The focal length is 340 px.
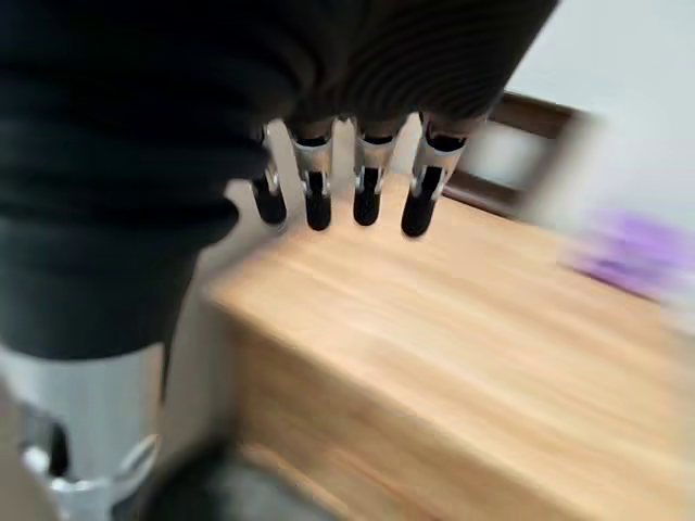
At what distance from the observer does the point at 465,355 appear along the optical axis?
1.499 ft

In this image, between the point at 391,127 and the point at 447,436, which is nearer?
the point at 391,127

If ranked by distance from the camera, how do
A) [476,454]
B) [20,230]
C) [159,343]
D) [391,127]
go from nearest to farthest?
[20,230] → [159,343] → [391,127] → [476,454]

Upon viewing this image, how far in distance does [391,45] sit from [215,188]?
4.1cm

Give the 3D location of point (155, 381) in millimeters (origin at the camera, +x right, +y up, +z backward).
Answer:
(-43, -25, -84)

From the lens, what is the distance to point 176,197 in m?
0.063

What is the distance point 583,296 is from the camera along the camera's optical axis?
554 mm

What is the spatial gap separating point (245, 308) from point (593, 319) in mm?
521

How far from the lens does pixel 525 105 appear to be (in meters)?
0.658

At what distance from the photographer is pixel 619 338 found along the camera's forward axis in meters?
0.500

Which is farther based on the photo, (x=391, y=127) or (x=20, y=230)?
(x=391, y=127)

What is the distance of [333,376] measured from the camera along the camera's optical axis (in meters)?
0.441

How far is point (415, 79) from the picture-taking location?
7.0 centimetres

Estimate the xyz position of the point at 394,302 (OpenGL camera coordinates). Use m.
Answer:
(0.095, -0.038, -0.510)

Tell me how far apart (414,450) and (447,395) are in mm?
85

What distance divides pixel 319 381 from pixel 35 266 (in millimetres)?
434

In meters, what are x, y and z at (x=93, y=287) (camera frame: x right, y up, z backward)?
(-0.043, -0.002, -0.062)

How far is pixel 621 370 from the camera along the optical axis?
1.507 ft

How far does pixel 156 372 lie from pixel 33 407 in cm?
2.4

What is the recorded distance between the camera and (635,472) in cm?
36.8

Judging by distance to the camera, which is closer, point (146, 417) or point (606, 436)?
point (146, 417)

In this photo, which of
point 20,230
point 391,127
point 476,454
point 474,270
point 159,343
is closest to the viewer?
point 20,230
